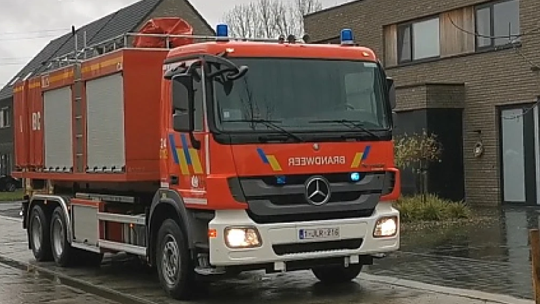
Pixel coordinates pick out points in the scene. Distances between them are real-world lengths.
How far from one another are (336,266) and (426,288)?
1.09 meters

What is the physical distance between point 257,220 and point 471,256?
5051mm

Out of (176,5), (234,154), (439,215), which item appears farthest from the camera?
(176,5)

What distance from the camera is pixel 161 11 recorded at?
51.5 metres

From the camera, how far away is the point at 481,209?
78.1ft

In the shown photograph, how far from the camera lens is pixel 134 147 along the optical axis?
1213 centimetres

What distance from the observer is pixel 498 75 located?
2457 centimetres

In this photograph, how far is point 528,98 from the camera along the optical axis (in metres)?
23.6

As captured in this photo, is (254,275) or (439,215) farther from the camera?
(439,215)

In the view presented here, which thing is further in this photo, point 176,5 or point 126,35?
point 176,5

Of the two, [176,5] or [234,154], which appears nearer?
[234,154]

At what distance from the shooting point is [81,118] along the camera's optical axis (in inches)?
547

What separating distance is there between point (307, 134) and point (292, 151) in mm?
255

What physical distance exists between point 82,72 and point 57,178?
2135 millimetres

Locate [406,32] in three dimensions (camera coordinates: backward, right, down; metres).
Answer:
(-28.36, 3.99, -3.49)

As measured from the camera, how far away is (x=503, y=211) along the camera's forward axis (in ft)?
75.1

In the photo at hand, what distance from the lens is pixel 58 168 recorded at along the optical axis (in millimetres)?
15026

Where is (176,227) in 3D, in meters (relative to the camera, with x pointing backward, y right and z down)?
(-11.30, -1.08, 0.87)

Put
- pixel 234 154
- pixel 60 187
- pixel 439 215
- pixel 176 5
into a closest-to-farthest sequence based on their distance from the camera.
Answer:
pixel 234 154, pixel 60 187, pixel 439 215, pixel 176 5

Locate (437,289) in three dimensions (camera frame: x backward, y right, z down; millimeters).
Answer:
(-11351, 1940, 1591)

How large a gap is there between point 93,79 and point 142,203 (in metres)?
1.93

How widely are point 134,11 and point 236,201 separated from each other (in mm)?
45526

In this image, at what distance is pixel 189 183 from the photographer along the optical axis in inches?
425
